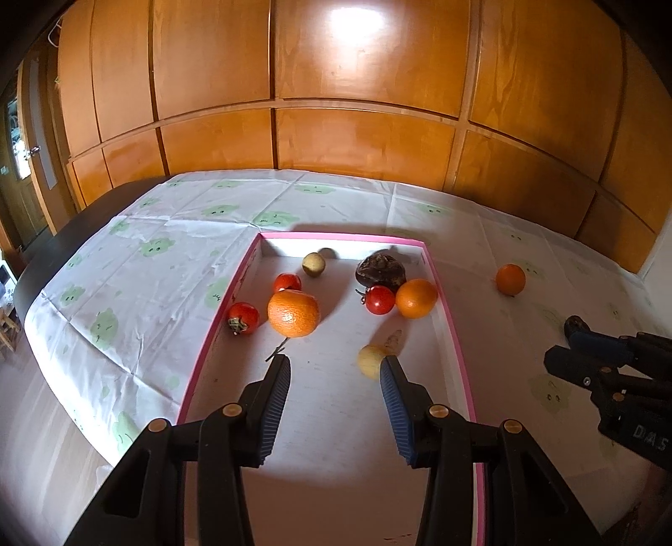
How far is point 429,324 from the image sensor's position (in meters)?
0.23

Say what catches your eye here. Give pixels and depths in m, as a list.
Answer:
- shallow pink-rimmed box (447, 321): 0.196 m
- dark wrinkled fruit (381, 269): 0.237 m

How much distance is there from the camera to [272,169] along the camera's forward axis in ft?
1.67

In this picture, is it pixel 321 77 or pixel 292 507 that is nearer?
pixel 292 507

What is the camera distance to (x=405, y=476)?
0.13 metres

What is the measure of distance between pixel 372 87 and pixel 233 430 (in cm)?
52.9

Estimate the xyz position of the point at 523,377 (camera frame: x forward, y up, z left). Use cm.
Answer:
(18.7, -8.1, -18.1)

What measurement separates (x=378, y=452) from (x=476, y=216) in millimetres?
427

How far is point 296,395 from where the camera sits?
0.17 metres

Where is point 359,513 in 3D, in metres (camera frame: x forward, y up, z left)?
(0.116, -0.137, -0.016)

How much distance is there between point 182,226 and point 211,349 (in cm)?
26.9

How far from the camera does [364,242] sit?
279mm

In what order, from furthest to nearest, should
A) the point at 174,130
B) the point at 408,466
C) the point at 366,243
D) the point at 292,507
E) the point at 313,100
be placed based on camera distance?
the point at 174,130, the point at 313,100, the point at 366,243, the point at 408,466, the point at 292,507

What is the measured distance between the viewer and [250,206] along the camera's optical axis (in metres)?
0.38

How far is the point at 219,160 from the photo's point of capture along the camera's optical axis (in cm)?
54.3

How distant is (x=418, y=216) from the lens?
377mm

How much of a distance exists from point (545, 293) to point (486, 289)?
0.12m

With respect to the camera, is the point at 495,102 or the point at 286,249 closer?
the point at 286,249
